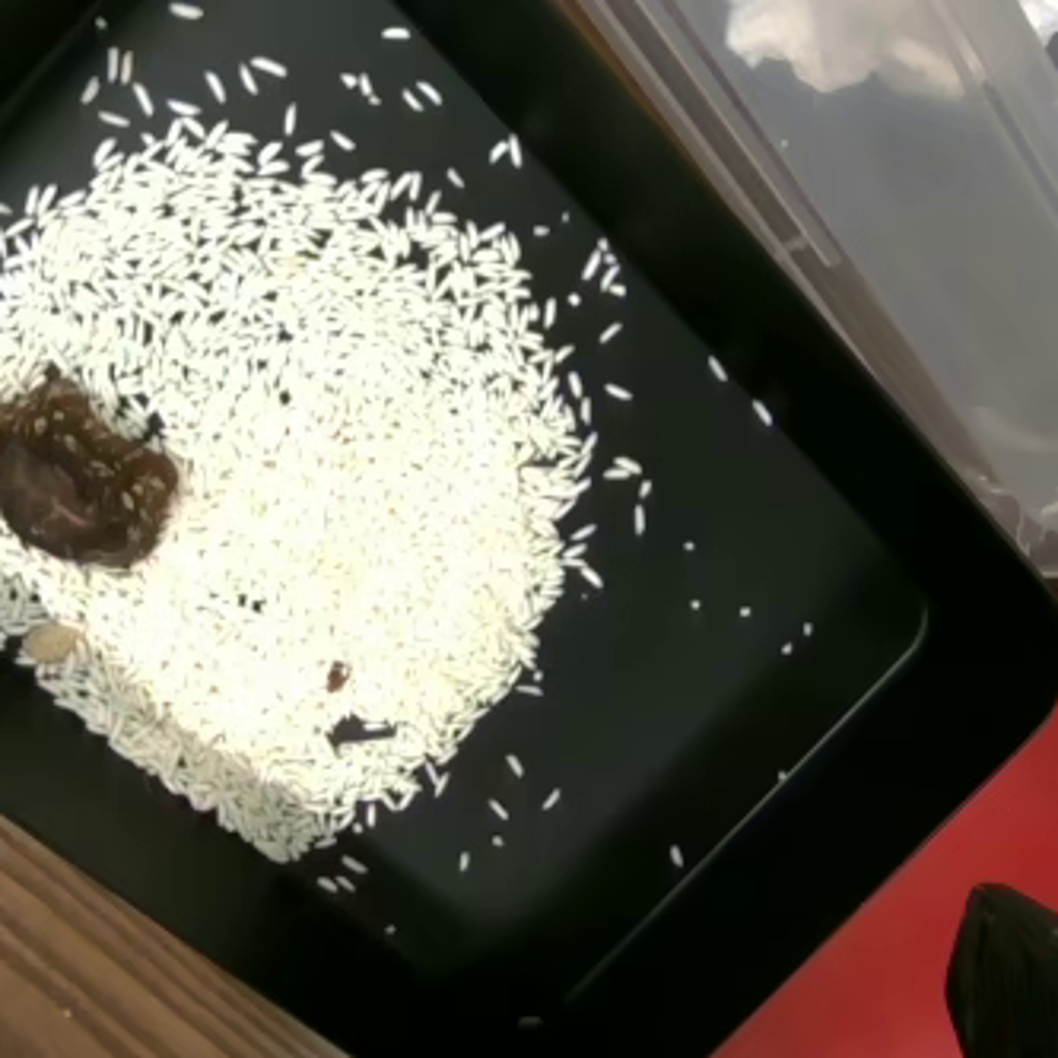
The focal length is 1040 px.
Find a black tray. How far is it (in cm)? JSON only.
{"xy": [573, 964], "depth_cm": 28.3}
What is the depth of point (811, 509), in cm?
26.1
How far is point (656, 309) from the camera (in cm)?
24.2
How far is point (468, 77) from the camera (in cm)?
22.3
